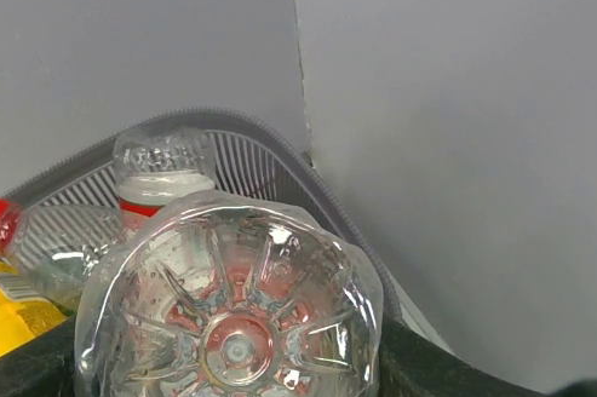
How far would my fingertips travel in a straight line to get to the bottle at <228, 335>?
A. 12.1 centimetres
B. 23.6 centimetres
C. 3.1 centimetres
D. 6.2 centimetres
D
